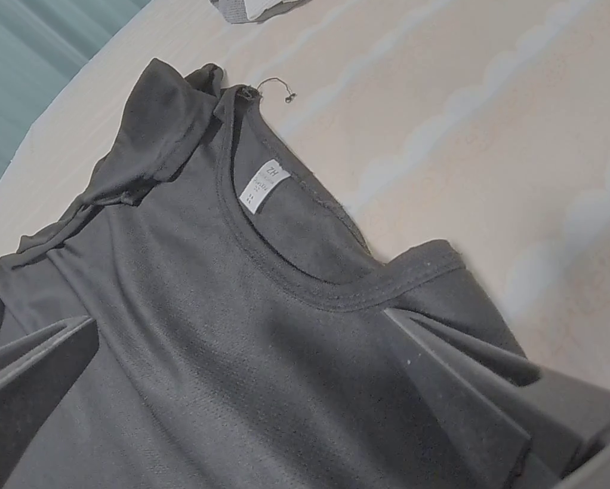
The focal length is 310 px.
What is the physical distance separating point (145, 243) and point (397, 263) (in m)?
0.171

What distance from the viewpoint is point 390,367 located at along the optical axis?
11.5 cm

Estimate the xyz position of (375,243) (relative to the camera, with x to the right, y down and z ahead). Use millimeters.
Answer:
(30, 0, 137)

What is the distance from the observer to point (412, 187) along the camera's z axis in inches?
5.44

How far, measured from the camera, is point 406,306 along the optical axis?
0.375 ft

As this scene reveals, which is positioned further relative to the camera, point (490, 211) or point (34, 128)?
point (34, 128)

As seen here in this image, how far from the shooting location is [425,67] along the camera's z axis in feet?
0.510

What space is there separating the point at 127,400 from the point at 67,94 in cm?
115.1

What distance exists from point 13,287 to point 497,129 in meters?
0.474

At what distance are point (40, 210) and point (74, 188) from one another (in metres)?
0.125

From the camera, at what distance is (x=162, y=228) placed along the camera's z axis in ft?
0.668

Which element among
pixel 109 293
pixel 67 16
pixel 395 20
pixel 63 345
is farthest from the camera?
pixel 67 16

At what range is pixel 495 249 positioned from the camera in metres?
0.114

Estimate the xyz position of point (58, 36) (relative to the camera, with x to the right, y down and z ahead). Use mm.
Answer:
(-1195, -982, 967)

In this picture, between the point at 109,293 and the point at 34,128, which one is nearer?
the point at 109,293

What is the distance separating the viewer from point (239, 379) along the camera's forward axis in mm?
137

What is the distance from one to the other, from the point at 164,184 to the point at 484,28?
0.245m

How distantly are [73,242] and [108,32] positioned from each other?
147.6 cm

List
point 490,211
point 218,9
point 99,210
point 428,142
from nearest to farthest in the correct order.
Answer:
point 490,211 < point 428,142 < point 99,210 < point 218,9

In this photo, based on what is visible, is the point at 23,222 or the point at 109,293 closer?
the point at 109,293

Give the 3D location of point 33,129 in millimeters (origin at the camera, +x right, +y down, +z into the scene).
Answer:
(-1192, -453, 956)

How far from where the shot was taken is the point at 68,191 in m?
0.337

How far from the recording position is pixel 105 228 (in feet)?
0.798
